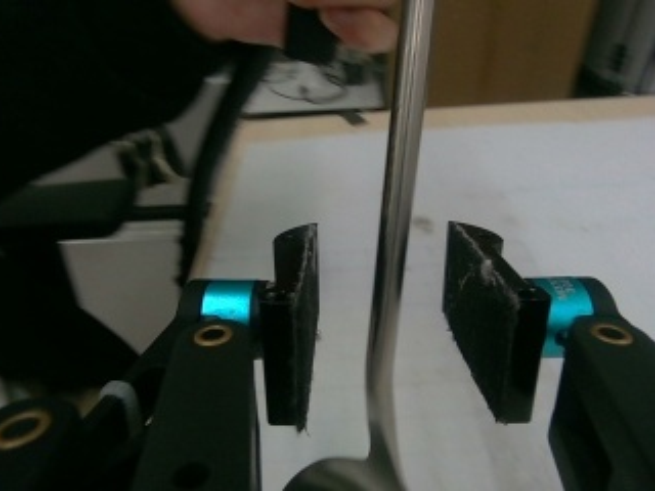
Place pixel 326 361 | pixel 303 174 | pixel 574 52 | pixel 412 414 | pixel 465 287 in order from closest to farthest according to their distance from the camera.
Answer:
1. pixel 465 287
2. pixel 412 414
3. pixel 326 361
4. pixel 303 174
5. pixel 574 52

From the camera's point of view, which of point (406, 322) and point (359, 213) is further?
point (359, 213)

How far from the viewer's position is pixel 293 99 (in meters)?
1.91

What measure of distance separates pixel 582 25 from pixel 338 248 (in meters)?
1.64

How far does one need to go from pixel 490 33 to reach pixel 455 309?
169.1 centimetres

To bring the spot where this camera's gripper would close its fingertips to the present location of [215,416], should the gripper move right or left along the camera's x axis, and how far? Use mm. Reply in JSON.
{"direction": "left", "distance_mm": 25}

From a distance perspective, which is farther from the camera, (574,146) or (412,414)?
(574,146)

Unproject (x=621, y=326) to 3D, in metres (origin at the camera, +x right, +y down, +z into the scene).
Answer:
(0.046, 0.013, 0.068)

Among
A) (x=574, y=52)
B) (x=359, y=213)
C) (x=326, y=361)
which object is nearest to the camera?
(x=326, y=361)

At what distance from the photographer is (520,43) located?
1542 mm

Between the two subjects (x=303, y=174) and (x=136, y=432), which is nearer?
(x=136, y=432)

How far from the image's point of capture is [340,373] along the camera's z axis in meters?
0.26

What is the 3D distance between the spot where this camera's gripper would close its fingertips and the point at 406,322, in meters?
0.18

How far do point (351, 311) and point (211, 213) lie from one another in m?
0.17

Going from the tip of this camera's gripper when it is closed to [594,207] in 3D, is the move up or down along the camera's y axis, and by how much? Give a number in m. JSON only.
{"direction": "up", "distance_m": 0.038}

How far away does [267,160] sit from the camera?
1.523ft

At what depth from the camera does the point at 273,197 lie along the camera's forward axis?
407 mm

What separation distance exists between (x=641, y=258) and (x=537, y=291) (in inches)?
11.90

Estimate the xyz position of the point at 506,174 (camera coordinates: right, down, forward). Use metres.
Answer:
(0.167, -0.066, 0.411)

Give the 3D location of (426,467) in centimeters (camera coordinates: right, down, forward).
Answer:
(4.7, 10.6, 21.1)

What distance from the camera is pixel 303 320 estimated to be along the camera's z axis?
8.1 centimetres

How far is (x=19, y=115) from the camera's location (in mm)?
247

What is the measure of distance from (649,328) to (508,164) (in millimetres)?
206

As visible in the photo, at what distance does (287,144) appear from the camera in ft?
1.60

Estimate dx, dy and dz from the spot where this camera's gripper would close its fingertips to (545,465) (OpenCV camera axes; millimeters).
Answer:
(92, 98, 95)

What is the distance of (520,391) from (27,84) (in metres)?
0.27

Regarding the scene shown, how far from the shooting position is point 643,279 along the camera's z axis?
295 millimetres
